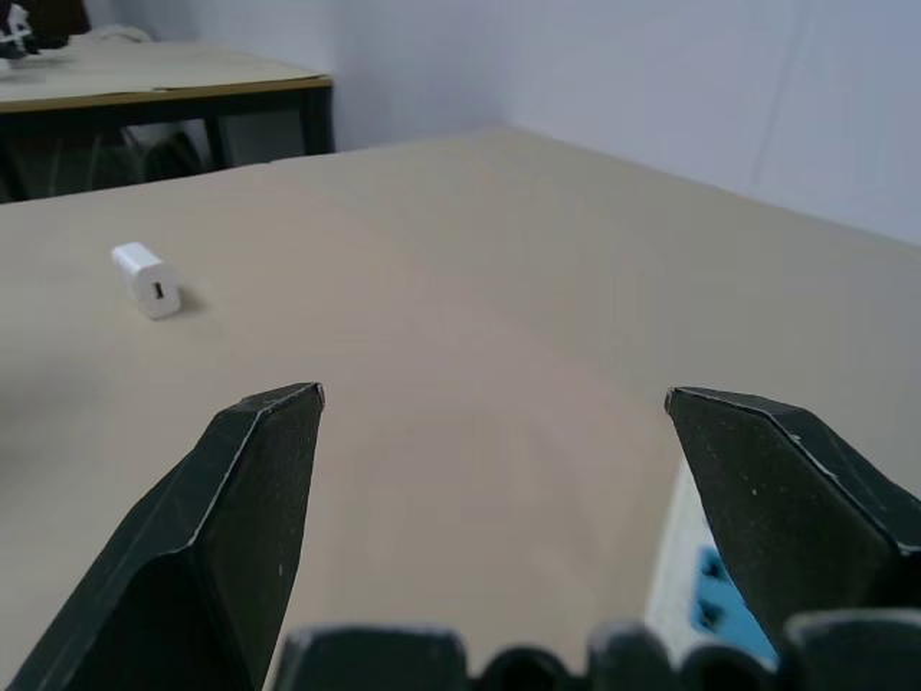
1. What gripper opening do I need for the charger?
About 1 inch across.
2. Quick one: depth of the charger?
About 14 inches from the camera.
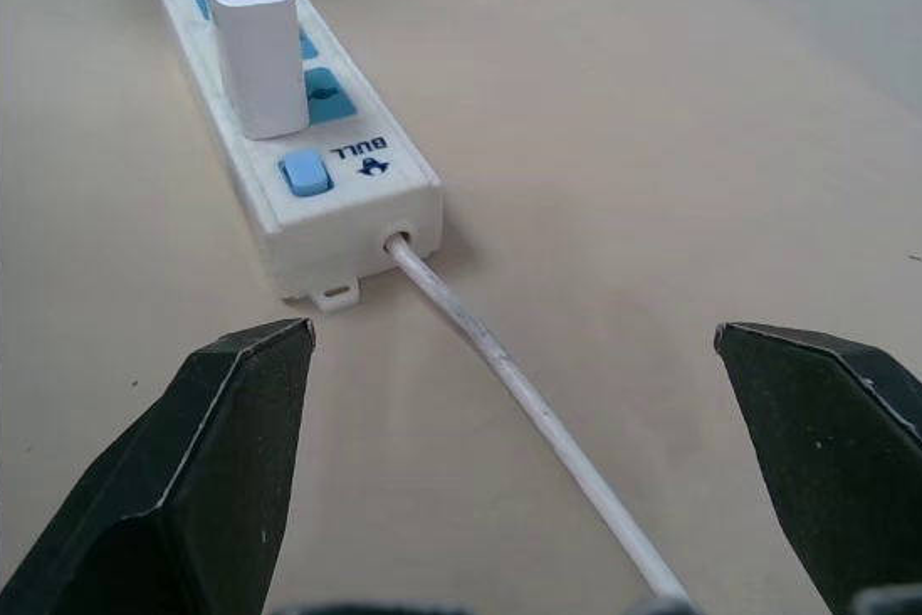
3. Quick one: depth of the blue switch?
About 7 inches from the camera.
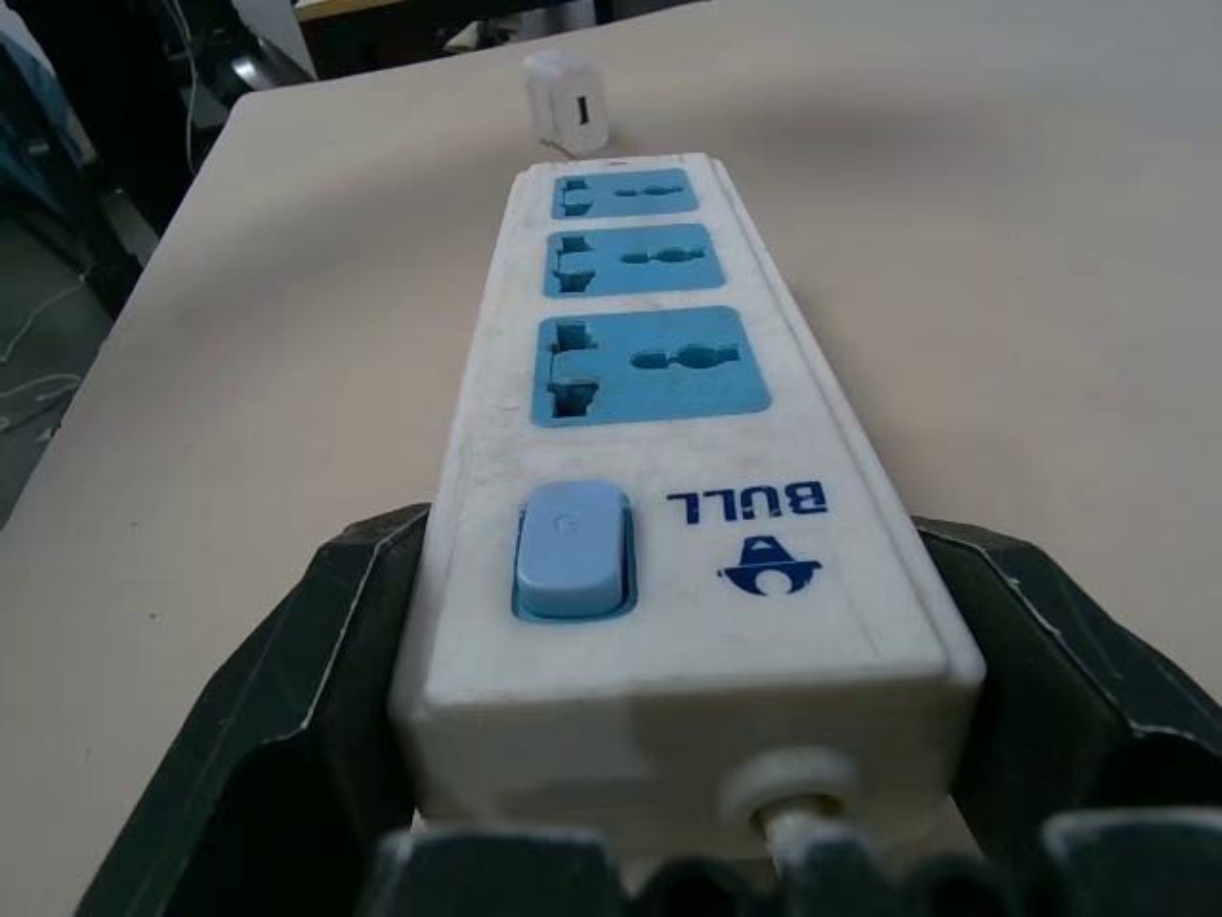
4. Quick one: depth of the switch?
About 3 inches from the camera.
